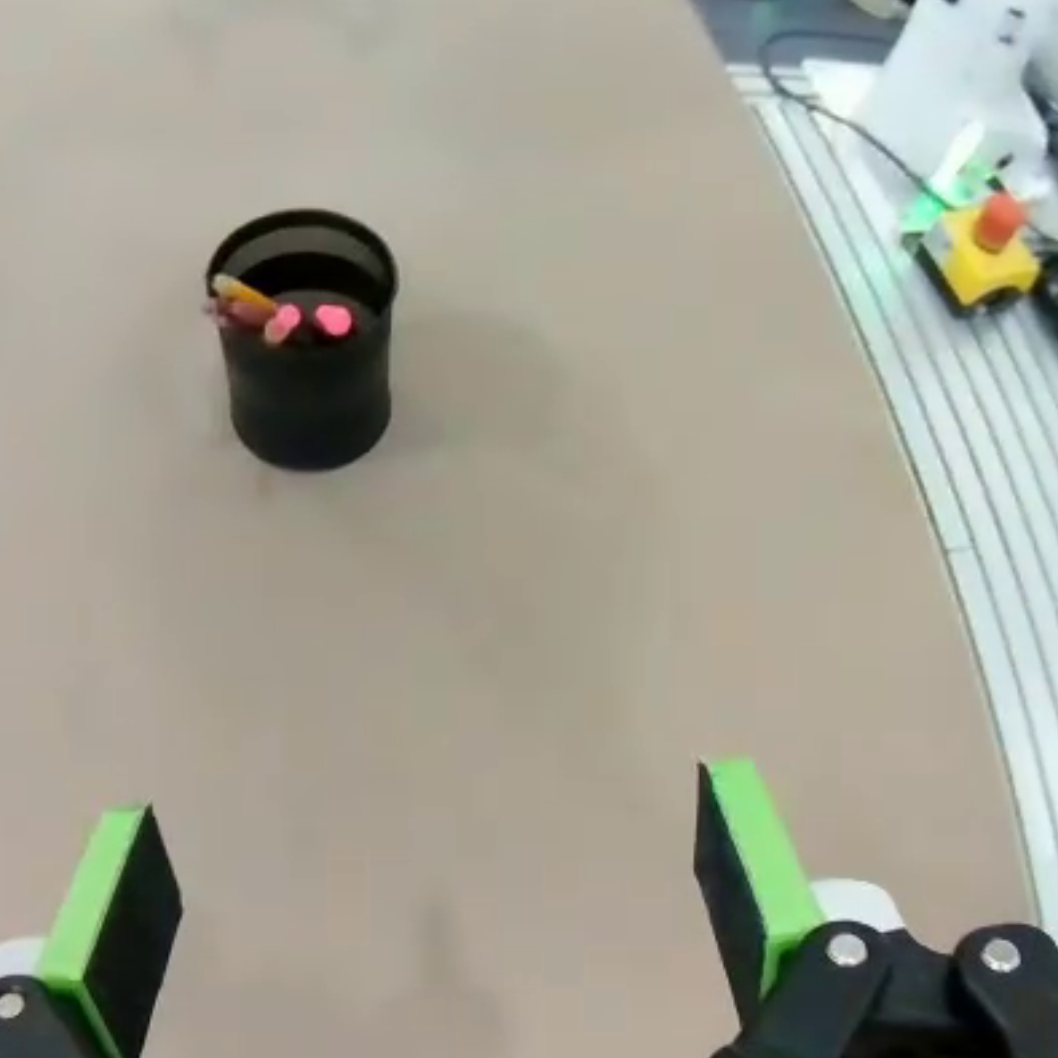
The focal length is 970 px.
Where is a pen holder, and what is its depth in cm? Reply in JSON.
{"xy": [306, 373], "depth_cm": 40.3}
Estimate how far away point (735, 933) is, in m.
0.12
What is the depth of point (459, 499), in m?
0.47
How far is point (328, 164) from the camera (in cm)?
57.0
